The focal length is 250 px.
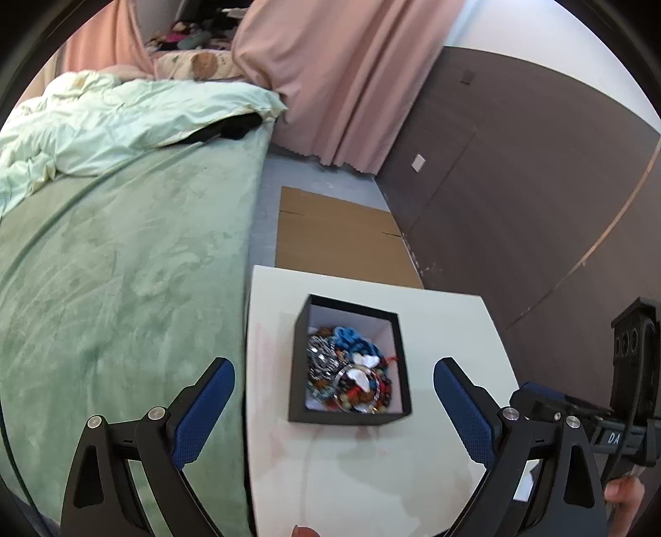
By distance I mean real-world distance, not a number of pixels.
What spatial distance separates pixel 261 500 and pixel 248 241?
1.112 ft

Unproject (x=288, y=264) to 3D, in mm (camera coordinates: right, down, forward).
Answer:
(-166, -83, 956)

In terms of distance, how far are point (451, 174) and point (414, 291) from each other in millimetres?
910

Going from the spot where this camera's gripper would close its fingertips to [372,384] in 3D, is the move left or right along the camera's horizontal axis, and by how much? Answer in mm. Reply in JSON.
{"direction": "right", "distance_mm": 42}

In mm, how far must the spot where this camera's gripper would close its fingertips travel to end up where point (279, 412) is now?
133

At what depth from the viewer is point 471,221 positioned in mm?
901

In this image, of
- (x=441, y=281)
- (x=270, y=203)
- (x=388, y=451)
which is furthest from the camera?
(x=270, y=203)

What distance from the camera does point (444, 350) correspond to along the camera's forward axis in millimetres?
347

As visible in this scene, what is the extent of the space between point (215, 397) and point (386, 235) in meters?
1.318

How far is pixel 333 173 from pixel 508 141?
1.149 m

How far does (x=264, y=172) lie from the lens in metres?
1.330

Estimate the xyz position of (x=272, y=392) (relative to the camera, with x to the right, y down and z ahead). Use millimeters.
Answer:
(-59, 103, 230)

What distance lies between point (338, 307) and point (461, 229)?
0.913m

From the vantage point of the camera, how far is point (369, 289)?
1.213 ft

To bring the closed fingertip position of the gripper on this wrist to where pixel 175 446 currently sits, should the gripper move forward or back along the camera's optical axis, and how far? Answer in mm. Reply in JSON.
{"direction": "back", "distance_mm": 74}

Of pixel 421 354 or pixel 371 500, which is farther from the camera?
pixel 421 354

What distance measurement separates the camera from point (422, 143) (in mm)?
1227

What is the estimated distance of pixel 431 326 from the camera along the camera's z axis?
36.8cm

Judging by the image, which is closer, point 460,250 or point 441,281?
point 460,250

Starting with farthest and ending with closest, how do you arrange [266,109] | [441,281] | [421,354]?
[441,281] > [266,109] > [421,354]

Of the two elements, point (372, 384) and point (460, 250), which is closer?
point (372, 384)

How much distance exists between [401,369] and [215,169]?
487 millimetres

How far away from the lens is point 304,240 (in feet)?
3.517

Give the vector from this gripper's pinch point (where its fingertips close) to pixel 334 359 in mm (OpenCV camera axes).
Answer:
(2, 37, 115)

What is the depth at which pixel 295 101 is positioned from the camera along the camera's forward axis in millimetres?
1186

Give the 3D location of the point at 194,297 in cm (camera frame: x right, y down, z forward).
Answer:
(-15.9, 1.2, 26.3)

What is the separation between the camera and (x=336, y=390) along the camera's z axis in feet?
0.755
